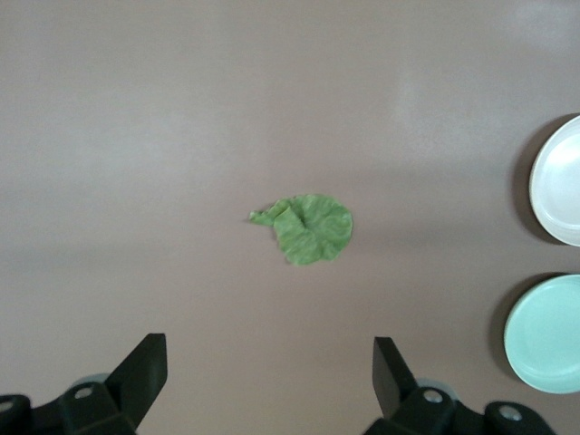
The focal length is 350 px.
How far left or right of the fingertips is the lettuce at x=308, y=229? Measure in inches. About 1.3 inches right.
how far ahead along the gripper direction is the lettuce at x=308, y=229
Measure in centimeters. 35.5 centimeters or so.
